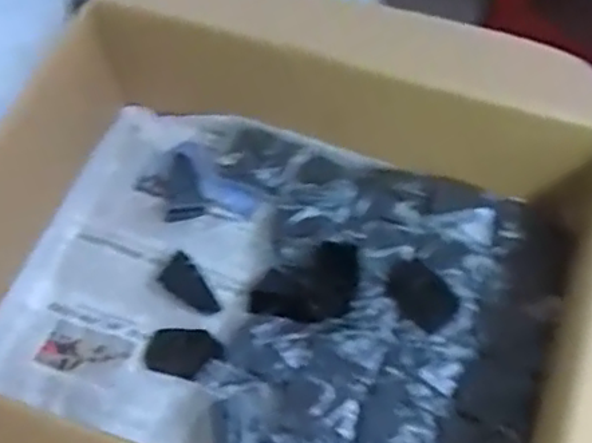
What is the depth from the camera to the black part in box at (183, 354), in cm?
70.0
